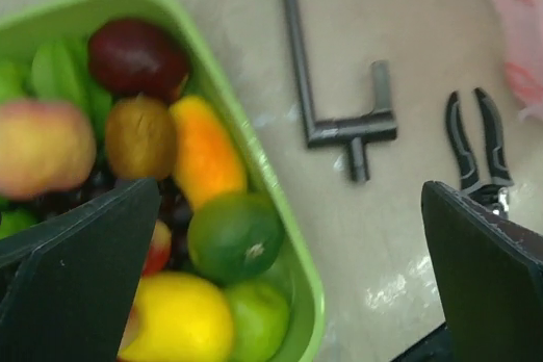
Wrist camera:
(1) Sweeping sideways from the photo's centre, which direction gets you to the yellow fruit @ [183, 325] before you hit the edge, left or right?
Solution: left
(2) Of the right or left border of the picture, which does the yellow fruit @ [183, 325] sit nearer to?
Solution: left
